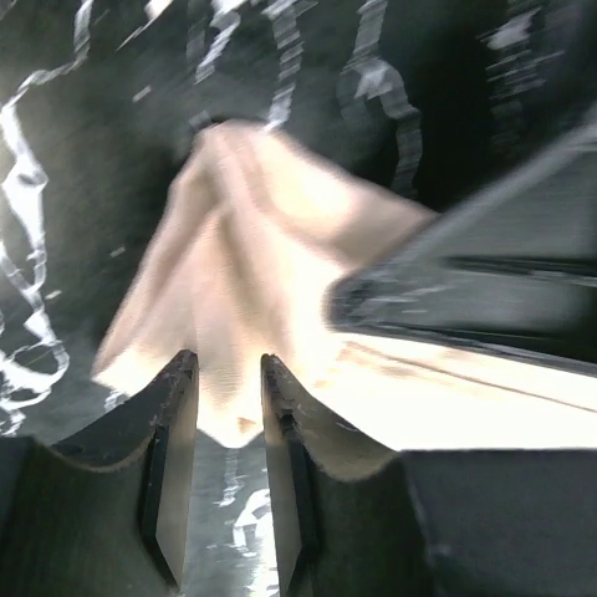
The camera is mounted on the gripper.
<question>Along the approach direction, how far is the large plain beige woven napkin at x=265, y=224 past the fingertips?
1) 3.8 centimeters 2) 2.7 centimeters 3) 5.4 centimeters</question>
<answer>1</answer>
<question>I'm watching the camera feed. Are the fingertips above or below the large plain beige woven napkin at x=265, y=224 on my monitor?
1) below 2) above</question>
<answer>1</answer>
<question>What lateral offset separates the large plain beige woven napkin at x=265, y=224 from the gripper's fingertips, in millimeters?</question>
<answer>Right 10 millimeters.</answer>
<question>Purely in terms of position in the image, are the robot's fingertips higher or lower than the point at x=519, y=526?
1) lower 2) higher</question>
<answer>2</answer>
